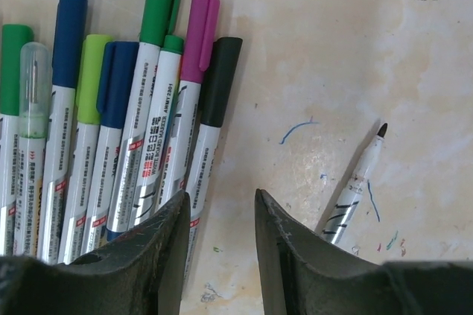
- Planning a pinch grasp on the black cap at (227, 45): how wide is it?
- 13 mm
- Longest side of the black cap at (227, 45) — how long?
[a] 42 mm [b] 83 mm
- [a] 42 mm
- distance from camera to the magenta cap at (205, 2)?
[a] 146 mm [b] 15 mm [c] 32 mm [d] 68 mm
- [a] 146 mm
